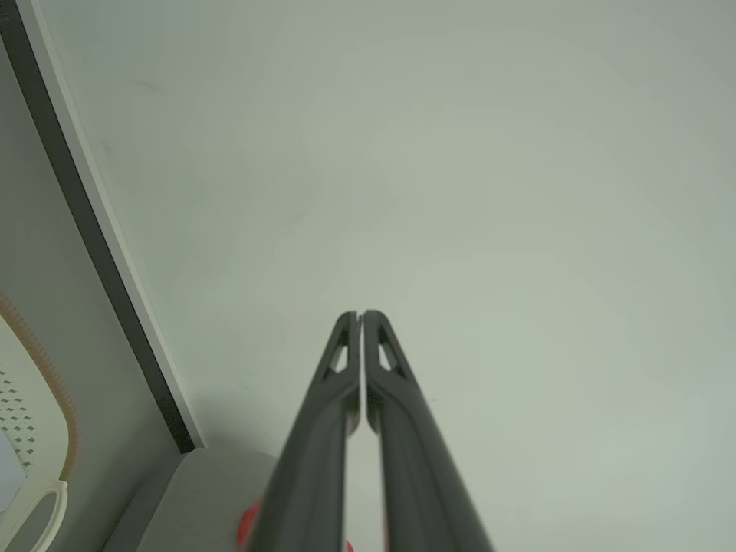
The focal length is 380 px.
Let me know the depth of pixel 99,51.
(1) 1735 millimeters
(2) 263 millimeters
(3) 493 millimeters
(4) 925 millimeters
(3)
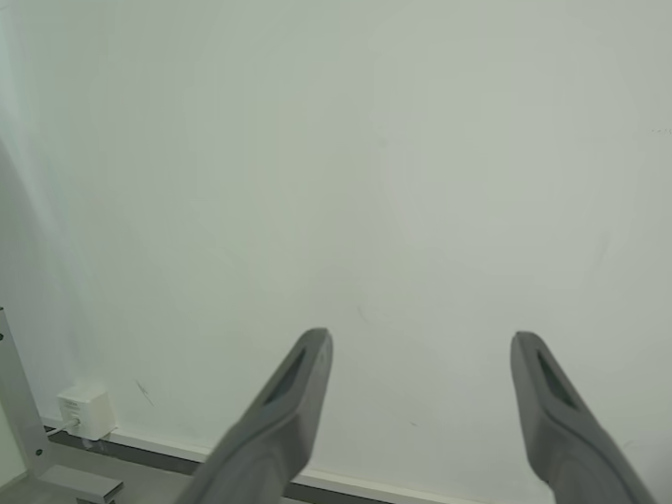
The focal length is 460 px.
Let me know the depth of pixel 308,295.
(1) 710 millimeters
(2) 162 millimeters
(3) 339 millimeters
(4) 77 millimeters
(1)
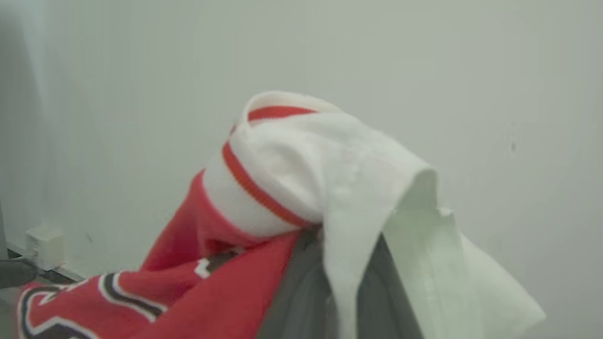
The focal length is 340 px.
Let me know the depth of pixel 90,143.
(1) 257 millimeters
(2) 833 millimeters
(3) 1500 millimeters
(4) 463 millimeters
(2)
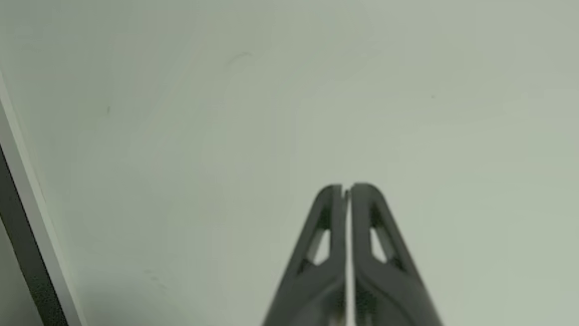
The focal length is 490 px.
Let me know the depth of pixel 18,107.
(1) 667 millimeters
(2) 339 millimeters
(1)
